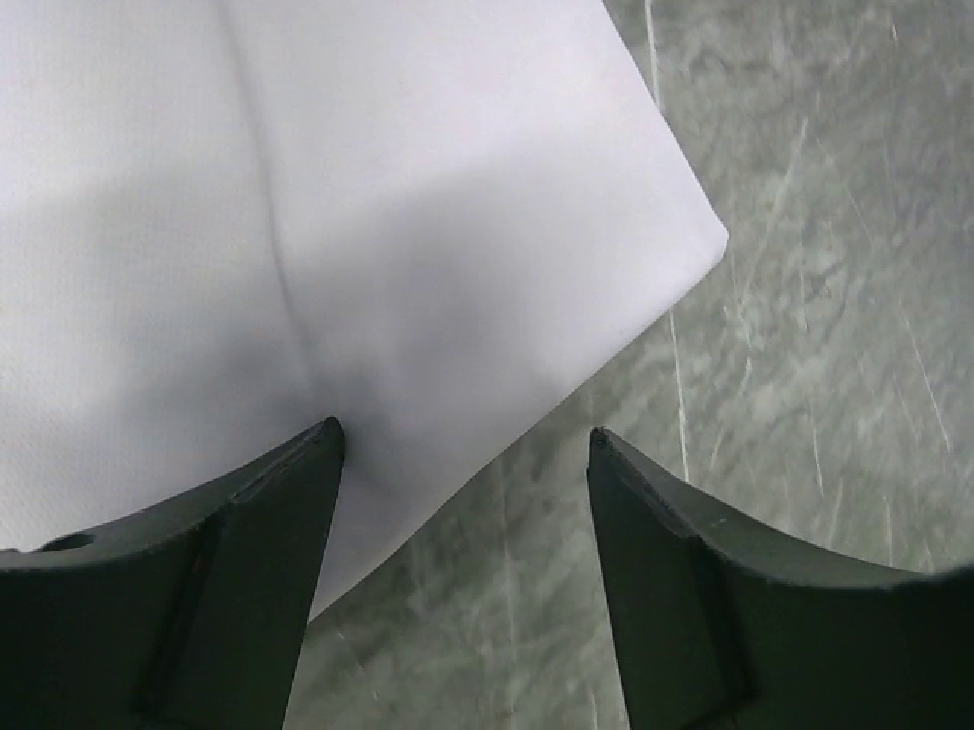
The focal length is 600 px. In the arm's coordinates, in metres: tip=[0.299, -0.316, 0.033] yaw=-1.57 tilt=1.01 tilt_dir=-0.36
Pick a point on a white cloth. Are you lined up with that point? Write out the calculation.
White cloth: at (393, 216)
Where the gripper would land if it went straight down: (440, 436)
Offset right in the picture: about -0.015 m
Offset up in the picture: about 0.057 m
Picture right, in the arm's axes = (cos(yaw), sin(yaw)) = (cos(-1.57), sin(-1.57)) = (0.001, -1.000)
Picture up, in the arm's axes = (-sin(yaw), cos(yaw)) = (1.000, 0.001)
Move = offset right * picture right + offset up * picture up = -0.015 * (0.001, -1.000) + 0.057 * (1.000, 0.001) = (0.057, 0.015) m
Target = tip + move = (0.299, -0.316) + (0.057, 0.015) = (0.356, -0.301) m
Length of the move = sqrt(0.057^2 + 0.015^2) = 0.059 m
Lined up (within 0.02 m)? 0.059 >= 0.02, so no
